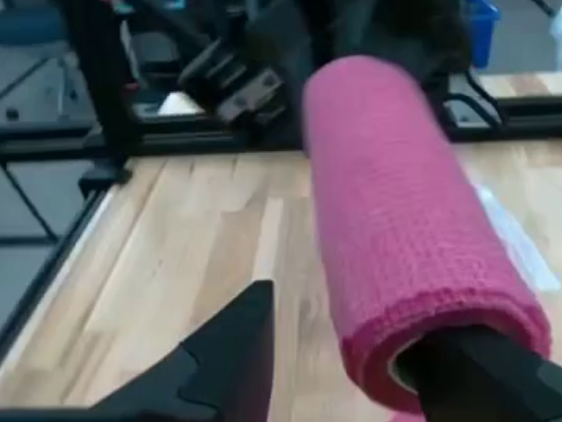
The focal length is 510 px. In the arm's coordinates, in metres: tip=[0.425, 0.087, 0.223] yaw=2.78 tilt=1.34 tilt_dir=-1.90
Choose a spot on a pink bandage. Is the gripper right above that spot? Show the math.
Pink bandage: pixel (413, 232)
Where the gripper would land: (347, 303)
Error right in the image ≈ 0.013 m
Error up in the image ≈ -0.004 m
Image right, in the arm's axes = (cos(yaw), sin(yaw)) = (cos(2.78), sin(2.78)) = (-0.935, 0.354)
Image up, in the arm's axes = (-sin(yaw), cos(yaw)) = (-0.354, -0.935)
Move = error right · image right + error up · image up = 0.013 · (-0.935, 0.354) + (-0.004) · (-0.354, -0.935) = (-0.011, 0.008) m
New position = tip + move = (0.425, 0.087) + (-0.011, 0.008) = (0.414, 0.095) m
Length of the move = √((-0.011)² + 0.008²) = 0.014 m
Lined up (within 0.02 m)? 0.014 < 0.02, so yes
